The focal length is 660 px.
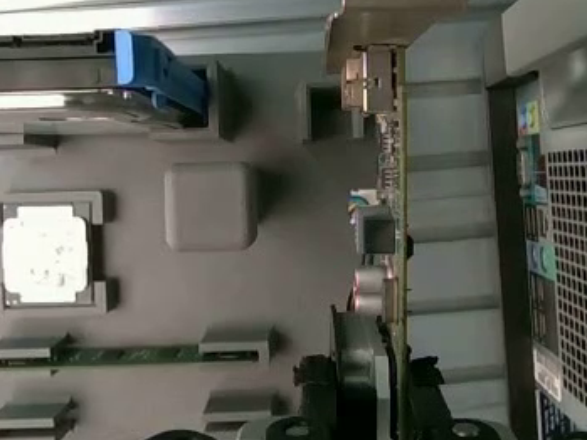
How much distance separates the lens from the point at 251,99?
0.355 m

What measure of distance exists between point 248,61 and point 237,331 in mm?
146

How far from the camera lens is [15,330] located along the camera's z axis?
0.365 m

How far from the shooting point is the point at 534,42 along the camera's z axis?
0.259 m

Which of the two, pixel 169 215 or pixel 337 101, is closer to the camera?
pixel 169 215

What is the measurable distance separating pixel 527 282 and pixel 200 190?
20.2 cm

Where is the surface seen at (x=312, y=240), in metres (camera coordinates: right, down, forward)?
(0.010, 0.011, 0.360)

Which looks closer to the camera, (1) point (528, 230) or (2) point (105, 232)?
(1) point (528, 230)

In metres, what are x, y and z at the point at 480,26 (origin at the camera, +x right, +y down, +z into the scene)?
(0.102, -0.106, 0.351)

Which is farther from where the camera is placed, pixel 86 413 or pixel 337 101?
pixel 86 413

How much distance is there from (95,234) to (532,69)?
0.777 ft

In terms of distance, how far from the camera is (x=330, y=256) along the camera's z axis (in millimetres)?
360

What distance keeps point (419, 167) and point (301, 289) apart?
93 millimetres

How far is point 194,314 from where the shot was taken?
36.5 cm

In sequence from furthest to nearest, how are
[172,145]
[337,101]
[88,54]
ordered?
[172,145] → [337,101] → [88,54]

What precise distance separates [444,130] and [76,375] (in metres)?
0.240

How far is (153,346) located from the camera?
365 mm

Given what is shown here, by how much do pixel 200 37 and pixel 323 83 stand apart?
8.4cm

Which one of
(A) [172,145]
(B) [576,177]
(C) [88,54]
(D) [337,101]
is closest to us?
(C) [88,54]

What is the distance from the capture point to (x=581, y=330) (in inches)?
11.01

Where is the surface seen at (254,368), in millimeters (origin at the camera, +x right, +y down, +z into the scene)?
(-21, 80, 366)

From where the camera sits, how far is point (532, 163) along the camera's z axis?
32.0 cm

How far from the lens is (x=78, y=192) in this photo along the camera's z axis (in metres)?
0.352
